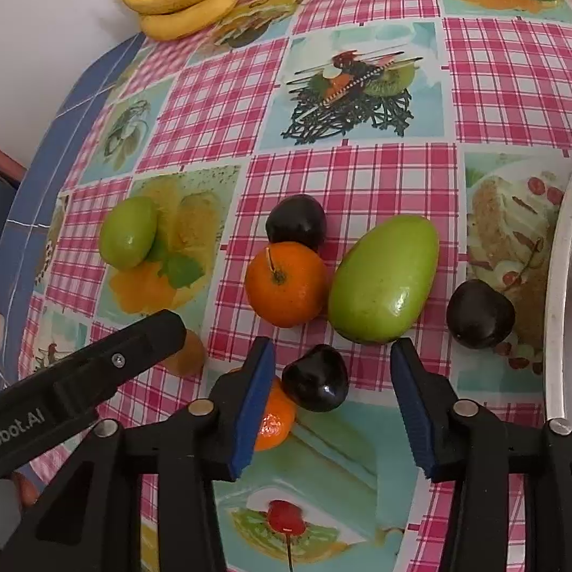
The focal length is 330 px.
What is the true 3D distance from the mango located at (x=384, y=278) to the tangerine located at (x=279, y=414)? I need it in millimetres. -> Approx. 67 mm
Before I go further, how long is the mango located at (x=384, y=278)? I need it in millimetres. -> Approx. 51 mm
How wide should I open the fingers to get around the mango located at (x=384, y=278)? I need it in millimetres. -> Approx. 35 mm
